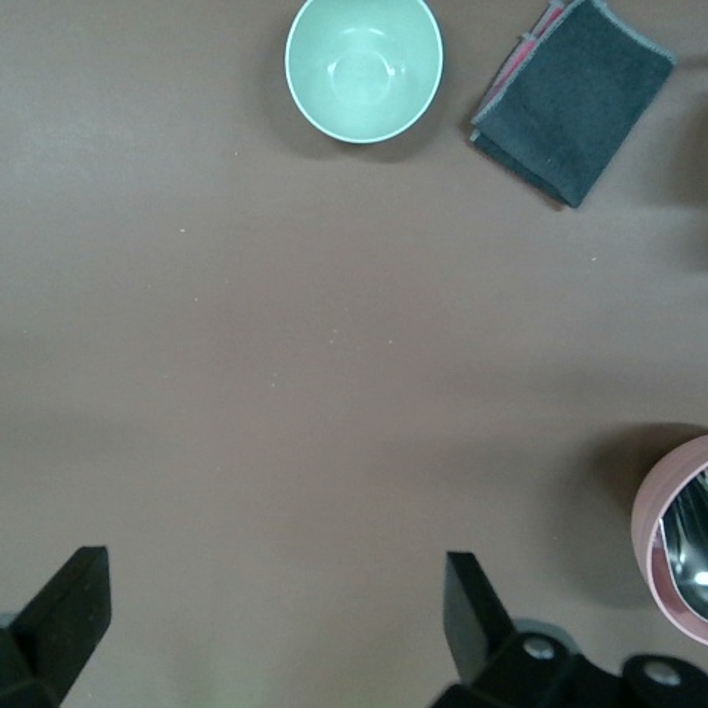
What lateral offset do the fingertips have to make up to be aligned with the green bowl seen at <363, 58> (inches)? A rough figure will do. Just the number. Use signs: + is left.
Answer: -2
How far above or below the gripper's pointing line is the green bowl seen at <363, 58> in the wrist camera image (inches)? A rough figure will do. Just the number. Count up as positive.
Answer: 11
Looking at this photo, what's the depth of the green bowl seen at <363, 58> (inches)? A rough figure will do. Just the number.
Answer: 19
